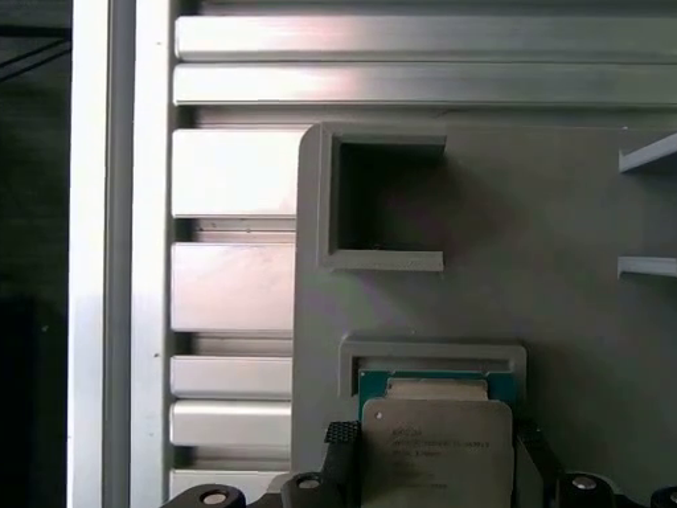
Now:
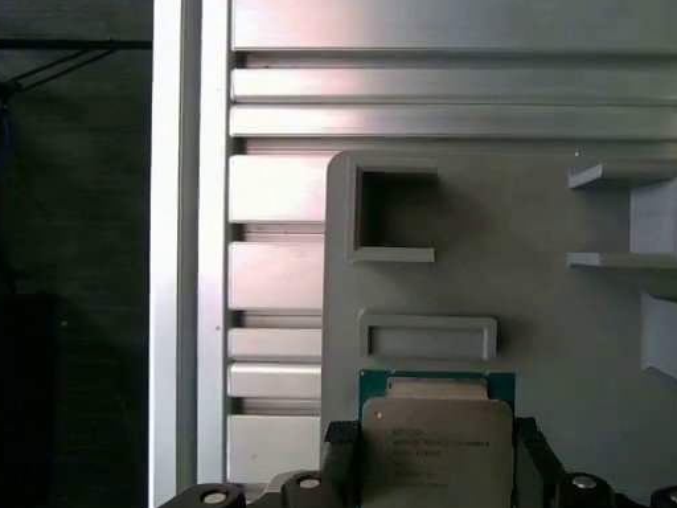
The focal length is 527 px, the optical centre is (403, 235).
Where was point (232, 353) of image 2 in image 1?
[175, 389]
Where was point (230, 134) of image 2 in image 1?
[174, 101]
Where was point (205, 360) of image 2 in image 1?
[141, 396]
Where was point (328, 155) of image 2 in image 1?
[302, 129]
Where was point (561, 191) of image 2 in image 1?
[610, 175]
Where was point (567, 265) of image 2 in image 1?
[618, 274]
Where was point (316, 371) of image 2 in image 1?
[284, 411]
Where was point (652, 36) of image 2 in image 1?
out of view
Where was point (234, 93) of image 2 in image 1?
[179, 48]
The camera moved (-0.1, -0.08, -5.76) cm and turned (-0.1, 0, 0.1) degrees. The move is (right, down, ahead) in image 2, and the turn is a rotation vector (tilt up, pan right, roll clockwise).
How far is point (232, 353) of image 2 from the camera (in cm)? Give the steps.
In image 1: (175, 389)
Lens distortion: small
Corrected for the turn = (175, 389) rotated by (0.1, 0, -0.1) degrees = (175, 388)
Disparity in x = 175 - 232 = -57 px
Pixels from centre = 175 - 403 = -228 px
Depth = (focal length · move right - pixels from centre · move ahead) / disparity = (527 · (-0.1) - (-228) · (-5.76)) / (-57) = (-52.7 - 1313.28) / (-57) = -1365.98 / (-57) = 24.0 cm
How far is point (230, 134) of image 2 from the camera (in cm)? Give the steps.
In image 1: (174, 101)
Lens distortion: small
Corrected for the turn = (174, 101) rotated by (0.1, 0, -0.1) degrees = (174, 100)
Disparity in x = 174 - 230 = -56 px
Pixels from centre = 174 - 403 = -229 px
Depth = (focal length · move right - pixels from centre · move ahead) / disparity = (527 · (-0.1) - (-229) · (-5.76)) / (-56) = (-52.7 - 1319.04) / (-56) = -1371.74 / (-56) = 24.5 cm
